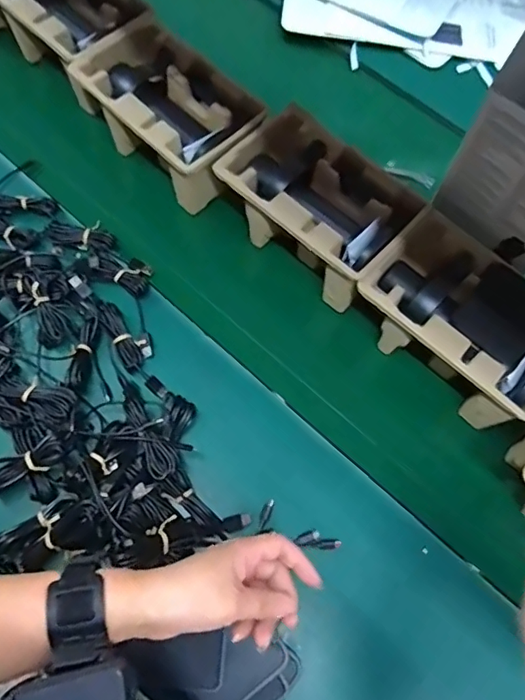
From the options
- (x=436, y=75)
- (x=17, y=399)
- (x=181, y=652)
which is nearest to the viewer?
(x=181, y=652)

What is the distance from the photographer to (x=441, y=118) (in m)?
0.874

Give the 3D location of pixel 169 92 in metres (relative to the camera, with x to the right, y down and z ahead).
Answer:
(-0.121, -0.335, 0.682)

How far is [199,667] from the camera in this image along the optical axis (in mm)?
496

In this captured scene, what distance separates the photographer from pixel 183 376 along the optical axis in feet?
2.049

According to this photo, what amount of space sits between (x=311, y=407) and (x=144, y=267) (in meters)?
0.349

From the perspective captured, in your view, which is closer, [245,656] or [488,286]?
[245,656]

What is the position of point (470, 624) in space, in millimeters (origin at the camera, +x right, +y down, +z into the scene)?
(211, 280, 534)

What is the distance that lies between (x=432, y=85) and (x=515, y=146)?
375 mm

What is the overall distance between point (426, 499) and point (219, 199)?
500 mm

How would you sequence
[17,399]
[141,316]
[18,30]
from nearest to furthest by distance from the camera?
[17,399] → [141,316] → [18,30]

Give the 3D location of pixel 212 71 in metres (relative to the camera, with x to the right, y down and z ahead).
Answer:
(-0.064, -0.359, 0.675)

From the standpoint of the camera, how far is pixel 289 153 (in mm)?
654

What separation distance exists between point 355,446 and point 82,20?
29.23 inches

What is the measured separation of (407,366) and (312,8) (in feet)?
1.983

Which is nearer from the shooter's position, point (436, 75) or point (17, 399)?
point (17, 399)

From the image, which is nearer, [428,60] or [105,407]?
[105,407]

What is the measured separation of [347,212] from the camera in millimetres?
626

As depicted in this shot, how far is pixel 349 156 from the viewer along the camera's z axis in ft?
2.129

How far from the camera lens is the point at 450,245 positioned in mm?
602

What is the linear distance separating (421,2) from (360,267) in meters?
0.589

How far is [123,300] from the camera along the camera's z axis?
0.649 m

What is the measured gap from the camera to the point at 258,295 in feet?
2.600
